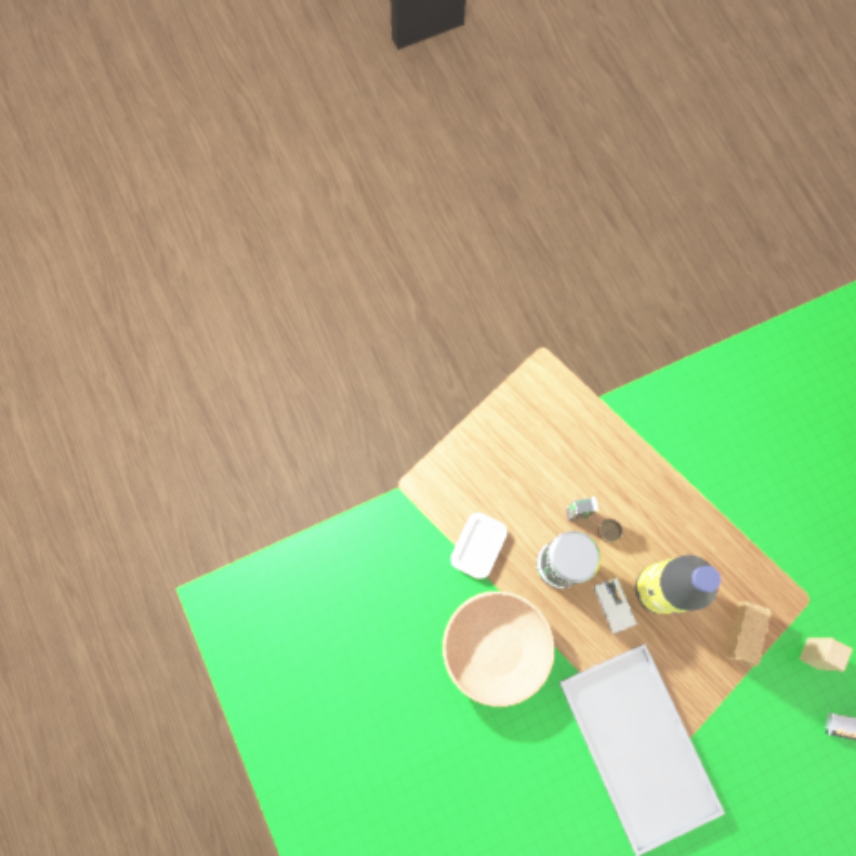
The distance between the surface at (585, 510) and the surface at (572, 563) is 96 mm.
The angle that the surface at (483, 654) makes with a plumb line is 90°.
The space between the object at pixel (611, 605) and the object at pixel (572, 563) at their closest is 22 mm.
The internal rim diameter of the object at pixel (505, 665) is 141 mm.
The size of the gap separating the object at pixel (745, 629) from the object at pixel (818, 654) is 65 mm.
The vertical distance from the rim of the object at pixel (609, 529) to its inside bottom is 13 mm.
